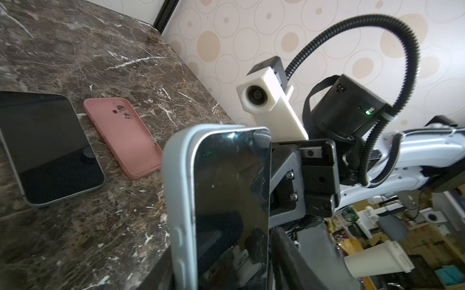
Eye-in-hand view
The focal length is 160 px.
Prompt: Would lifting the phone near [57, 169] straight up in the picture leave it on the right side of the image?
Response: no

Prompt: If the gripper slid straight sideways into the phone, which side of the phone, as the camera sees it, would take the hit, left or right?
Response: right

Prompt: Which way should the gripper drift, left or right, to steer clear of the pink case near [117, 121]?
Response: right

